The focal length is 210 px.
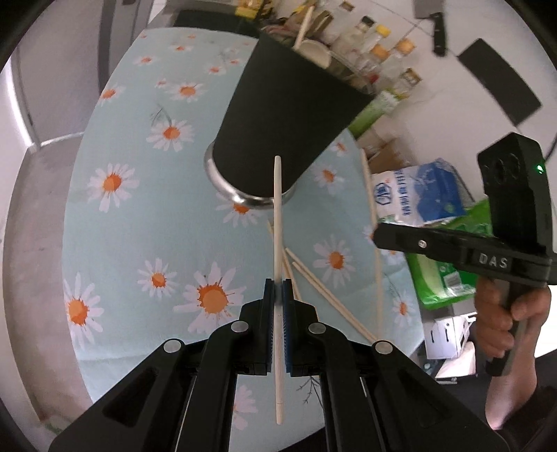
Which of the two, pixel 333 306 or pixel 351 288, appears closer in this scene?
pixel 333 306

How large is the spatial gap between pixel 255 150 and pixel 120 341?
0.204m

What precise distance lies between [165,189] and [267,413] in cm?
24.9

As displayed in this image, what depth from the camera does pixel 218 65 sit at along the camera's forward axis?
32.2cm

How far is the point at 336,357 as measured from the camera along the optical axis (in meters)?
0.062

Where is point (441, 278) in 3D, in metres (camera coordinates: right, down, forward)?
(0.272, 0.077, 0.281)

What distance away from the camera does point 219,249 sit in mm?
201

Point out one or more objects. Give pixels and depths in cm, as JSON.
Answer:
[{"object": "black tapered metal cup", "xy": [288, 121], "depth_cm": 14.2}, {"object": "pale blue daisy-print cloth", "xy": [139, 216], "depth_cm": 17.4}]

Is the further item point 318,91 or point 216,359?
point 318,91

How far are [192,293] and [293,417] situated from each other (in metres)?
0.165

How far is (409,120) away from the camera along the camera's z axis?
1.102 ft

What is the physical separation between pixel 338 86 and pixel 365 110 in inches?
12.75

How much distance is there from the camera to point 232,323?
0.081m

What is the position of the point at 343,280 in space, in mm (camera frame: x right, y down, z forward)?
(78, 59, 254)

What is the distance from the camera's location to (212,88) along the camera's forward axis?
0.937 feet

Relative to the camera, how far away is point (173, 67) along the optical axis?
26.9 centimetres

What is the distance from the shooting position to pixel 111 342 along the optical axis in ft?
0.401

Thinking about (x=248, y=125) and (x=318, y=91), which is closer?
(x=318, y=91)
